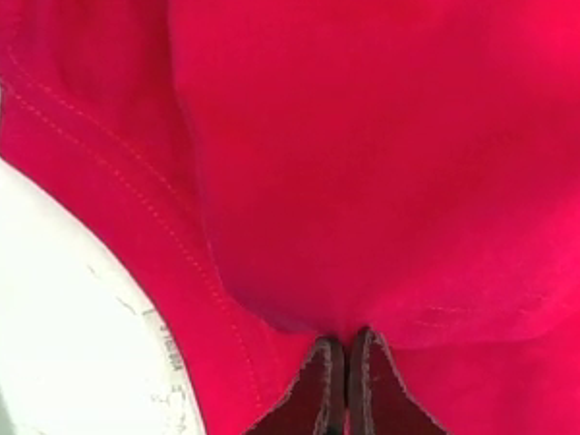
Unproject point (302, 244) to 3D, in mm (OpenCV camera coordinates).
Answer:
(4, 7, 206)

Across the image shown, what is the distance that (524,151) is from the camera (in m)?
0.21

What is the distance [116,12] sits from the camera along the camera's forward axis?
214 mm

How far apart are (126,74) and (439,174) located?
3.58 inches

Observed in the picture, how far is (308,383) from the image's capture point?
4.46 inches

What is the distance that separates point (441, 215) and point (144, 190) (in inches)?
3.33

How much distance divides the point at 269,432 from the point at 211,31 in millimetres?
129

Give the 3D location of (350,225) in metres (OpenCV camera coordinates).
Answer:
(0.017, 0.002, 0.206)

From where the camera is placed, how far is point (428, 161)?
0.21 metres

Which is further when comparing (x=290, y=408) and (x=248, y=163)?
(x=248, y=163)

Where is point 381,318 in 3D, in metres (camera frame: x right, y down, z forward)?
(0.025, 0.027, 0.202)

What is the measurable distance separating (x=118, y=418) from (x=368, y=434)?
0.16m

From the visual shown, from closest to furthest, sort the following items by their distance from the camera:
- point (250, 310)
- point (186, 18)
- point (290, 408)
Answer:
point (290, 408)
point (186, 18)
point (250, 310)

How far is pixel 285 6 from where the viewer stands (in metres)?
0.20

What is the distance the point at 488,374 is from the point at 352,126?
0.09 m

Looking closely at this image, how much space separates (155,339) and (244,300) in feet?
0.12

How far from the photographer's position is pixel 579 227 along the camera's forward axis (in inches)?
7.89

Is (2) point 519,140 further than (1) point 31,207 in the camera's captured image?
No

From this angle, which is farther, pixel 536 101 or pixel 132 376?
pixel 132 376

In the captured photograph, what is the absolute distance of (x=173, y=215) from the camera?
0.733 ft

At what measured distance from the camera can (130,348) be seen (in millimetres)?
235

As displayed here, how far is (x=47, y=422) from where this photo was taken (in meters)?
0.24

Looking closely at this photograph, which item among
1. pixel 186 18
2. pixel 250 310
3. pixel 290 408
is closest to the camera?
pixel 290 408
